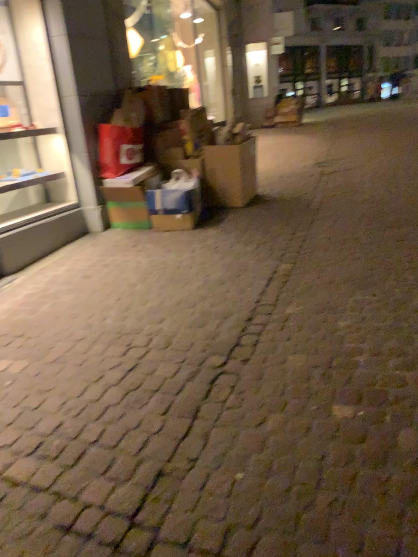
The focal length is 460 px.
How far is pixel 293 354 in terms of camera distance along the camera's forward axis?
223cm

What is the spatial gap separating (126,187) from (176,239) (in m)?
0.72

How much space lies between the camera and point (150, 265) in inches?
139

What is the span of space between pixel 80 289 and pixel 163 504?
6.42 feet

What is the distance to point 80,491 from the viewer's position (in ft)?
5.41

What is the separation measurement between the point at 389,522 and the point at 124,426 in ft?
3.46

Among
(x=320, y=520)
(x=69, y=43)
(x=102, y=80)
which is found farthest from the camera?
(x=102, y=80)

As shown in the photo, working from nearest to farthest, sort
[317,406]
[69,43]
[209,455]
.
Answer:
[209,455] < [317,406] < [69,43]

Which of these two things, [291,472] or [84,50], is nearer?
[291,472]

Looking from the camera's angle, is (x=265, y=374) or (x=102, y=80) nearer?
(x=265, y=374)

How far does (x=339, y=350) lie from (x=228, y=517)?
100 centimetres

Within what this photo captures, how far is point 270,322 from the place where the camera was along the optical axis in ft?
8.41

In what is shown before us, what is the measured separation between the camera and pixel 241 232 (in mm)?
4062

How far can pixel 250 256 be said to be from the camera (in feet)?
11.5

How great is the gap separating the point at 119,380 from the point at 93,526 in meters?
0.77

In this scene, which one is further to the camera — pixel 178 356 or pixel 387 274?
pixel 387 274

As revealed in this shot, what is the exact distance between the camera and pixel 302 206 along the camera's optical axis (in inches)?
179

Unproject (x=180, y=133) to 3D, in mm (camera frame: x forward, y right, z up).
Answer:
(4691, -276, 1411)

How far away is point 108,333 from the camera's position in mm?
2650

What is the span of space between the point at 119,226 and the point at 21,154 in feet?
3.46

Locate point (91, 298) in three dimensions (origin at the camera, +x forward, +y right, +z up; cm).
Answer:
(310, -78, -17)

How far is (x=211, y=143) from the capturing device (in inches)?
187

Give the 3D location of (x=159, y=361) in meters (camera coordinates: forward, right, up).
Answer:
(2.35, -0.25, -0.45)
